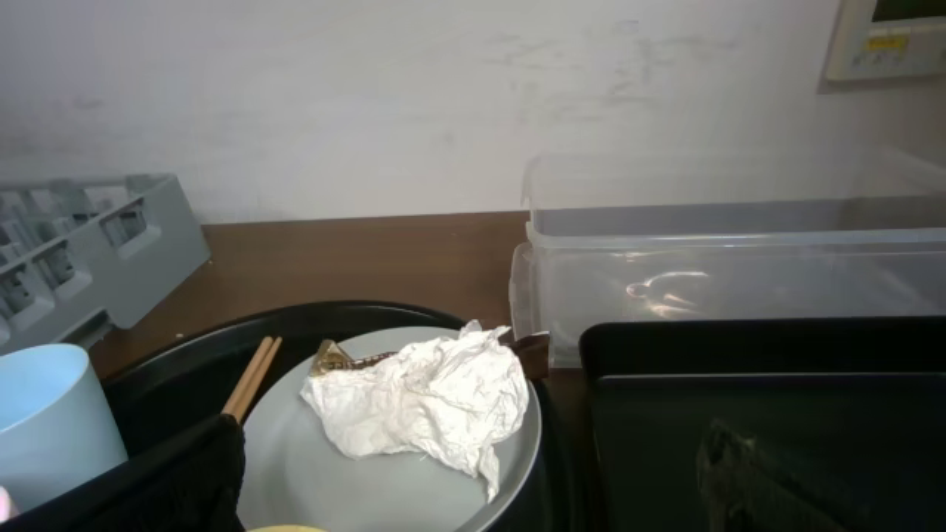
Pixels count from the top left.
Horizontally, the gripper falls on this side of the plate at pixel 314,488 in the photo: right
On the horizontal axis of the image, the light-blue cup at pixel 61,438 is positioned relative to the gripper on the left.
